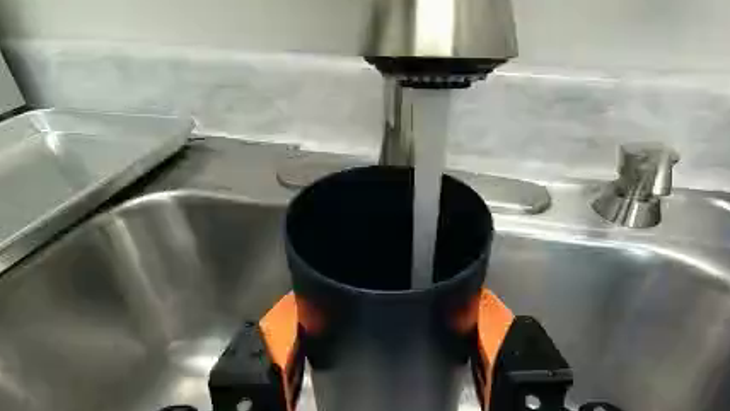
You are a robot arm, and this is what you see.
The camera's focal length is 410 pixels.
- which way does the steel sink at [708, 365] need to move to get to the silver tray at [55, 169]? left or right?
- Left.
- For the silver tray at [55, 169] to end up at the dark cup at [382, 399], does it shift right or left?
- Right.
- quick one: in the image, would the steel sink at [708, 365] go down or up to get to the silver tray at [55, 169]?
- Up.
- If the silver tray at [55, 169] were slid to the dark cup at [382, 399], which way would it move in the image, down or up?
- Down.
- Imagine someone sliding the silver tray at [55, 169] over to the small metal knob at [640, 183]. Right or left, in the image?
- Right.
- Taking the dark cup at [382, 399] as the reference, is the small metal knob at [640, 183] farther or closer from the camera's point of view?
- Farther.
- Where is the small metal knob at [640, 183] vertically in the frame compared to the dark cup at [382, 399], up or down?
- Up.
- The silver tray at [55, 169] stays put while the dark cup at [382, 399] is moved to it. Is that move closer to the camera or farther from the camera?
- Farther.
